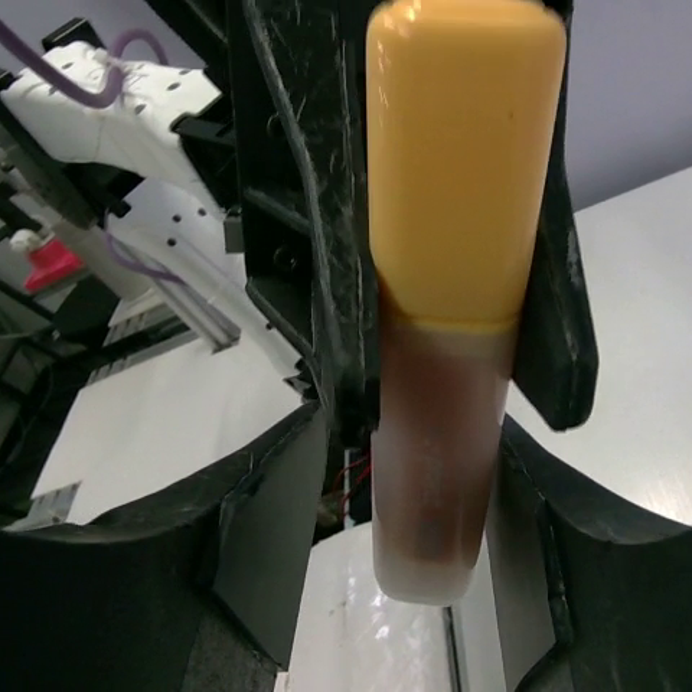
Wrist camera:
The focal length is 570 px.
(1) Give the straight-line distance between the highlighter and the tool tip.
Solution: My estimate: 3.9 inches.
